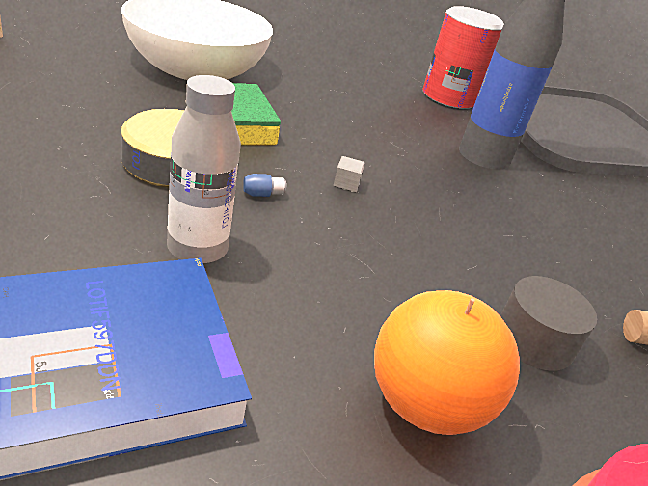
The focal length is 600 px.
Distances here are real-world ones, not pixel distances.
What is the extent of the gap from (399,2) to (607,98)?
18.12 inches

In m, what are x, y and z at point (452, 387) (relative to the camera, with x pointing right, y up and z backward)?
(0.066, -0.074, -0.308)

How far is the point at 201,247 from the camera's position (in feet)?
1.396

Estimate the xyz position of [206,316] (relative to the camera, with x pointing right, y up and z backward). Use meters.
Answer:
(-0.070, -0.044, -0.359)

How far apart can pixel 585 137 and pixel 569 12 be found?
0.786 metres

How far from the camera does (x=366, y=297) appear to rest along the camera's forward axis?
43.9cm

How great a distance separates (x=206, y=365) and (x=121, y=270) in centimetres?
9.3

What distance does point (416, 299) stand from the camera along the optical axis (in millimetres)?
343

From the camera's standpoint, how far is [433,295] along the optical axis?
341 millimetres

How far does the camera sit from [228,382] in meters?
0.323

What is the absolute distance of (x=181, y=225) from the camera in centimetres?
41.6

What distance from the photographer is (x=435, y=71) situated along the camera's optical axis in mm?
757

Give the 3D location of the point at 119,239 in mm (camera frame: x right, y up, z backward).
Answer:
(-149, 2, -438)

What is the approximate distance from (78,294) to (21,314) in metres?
0.032

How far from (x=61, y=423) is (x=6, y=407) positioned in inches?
1.09

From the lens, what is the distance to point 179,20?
0.742 metres

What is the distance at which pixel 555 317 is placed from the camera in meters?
0.403
